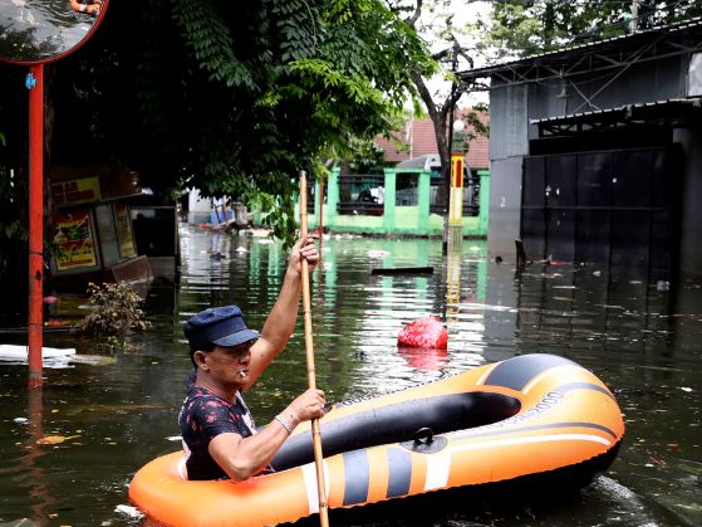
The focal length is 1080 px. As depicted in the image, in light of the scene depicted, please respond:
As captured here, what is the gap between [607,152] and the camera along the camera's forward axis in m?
23.4

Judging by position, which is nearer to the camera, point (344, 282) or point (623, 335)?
point (623, 335)

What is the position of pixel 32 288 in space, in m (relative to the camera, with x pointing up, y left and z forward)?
(-0.18, 2.31, 7.65)

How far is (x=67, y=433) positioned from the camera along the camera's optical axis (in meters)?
6.53

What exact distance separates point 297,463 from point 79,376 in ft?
12.3

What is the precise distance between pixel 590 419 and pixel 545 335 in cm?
646

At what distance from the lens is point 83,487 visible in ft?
17.7

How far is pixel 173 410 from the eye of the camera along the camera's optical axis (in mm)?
7295

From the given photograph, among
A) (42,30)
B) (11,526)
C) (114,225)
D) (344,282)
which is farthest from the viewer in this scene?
(344,282)

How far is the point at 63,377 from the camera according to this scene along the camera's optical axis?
27.5 ft

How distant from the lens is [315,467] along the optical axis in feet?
15.3

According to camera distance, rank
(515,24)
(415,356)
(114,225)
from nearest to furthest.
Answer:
(415,356) < (114,225) < (515,24)

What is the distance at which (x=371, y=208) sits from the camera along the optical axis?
131 feet

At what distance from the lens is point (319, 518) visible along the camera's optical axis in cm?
465

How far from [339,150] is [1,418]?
7.18 metres

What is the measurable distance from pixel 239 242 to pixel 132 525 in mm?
28490

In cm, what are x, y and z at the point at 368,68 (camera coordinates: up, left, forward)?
(211, -18, 1185)

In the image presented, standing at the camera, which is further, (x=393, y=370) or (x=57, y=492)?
(x=393, y=370)

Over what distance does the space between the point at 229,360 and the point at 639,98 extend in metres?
17.3

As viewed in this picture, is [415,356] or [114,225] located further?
[114,225]

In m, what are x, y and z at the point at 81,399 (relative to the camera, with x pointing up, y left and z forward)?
(-0.97, 1.93, 7.57)

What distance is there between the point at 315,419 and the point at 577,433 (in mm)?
1353

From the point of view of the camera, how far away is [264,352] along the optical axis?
5.11 m
